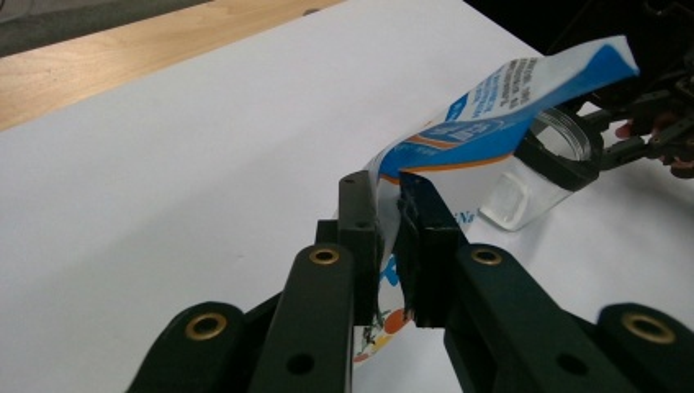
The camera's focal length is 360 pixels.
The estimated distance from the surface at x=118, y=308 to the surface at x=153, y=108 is 14.8 centimeters.
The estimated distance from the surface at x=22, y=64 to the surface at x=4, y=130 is 8.8 centimeters.
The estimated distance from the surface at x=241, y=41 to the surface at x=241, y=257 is 22.1 centimeters.
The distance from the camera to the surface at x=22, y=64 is 27.4 centimeters.
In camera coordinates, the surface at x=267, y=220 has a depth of 24.0 centimeters.
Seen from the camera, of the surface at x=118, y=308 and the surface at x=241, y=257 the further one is the surface at x=241, y=257.
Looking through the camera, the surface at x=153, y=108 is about 26.3 centimeters away.
